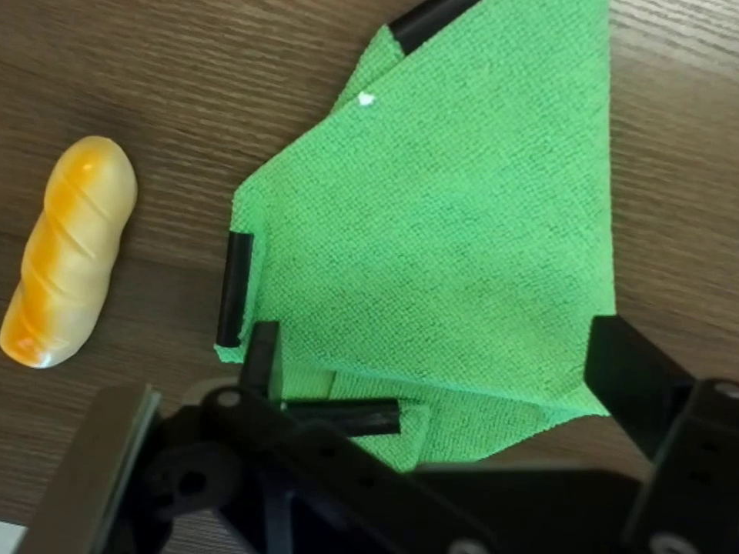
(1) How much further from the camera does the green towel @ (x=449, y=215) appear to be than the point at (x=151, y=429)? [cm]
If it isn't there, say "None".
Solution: 12.0 cm
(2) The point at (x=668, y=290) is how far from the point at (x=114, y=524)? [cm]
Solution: 23.5 cm
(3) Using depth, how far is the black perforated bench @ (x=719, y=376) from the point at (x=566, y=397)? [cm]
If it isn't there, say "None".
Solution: None
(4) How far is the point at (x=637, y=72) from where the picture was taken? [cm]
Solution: 21.7 cm
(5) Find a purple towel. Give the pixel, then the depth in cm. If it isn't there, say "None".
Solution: None
